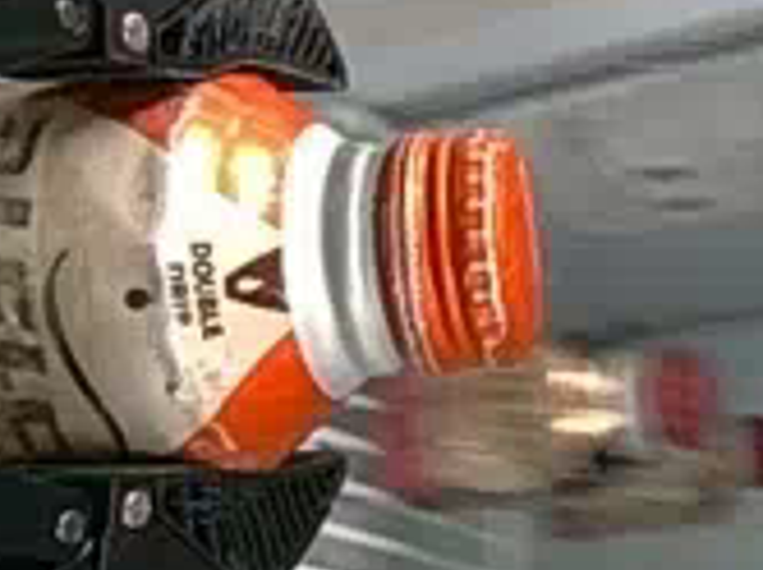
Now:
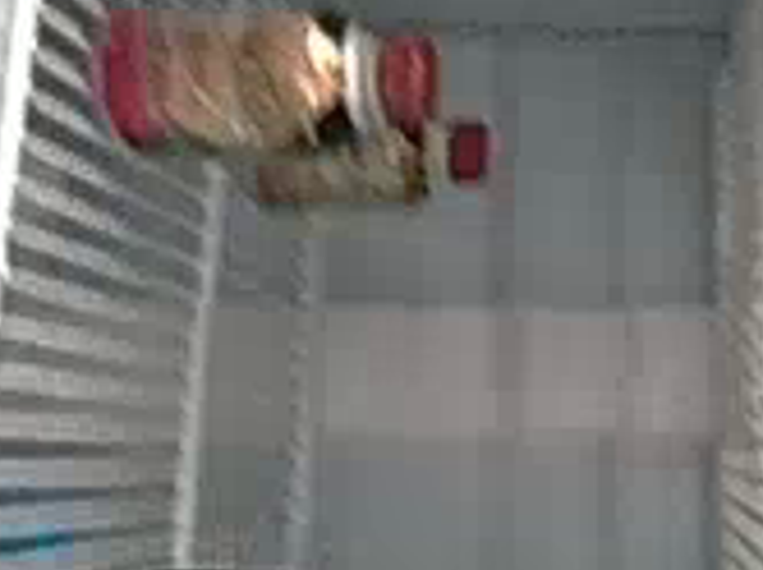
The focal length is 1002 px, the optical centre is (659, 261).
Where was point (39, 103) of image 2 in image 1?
hidden
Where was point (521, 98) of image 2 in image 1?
out of view
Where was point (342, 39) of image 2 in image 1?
[607, 367]
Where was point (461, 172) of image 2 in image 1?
[762, 475]
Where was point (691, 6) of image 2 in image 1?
out of view
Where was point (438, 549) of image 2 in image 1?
out of view
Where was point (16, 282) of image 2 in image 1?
out of view
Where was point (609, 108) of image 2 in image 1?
out of view
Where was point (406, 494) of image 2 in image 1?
out of view
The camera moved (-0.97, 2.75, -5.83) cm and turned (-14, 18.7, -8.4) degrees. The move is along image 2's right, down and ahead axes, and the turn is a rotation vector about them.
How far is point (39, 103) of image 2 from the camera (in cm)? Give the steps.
Same point in image 1: hidden, so can't triangulate
Estimated depth ≈ 36.1 cm
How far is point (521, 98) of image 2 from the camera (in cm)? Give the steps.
Same point in image 1: out of view, so can't triangulate
Estimated depth ≈ 71.6 cm
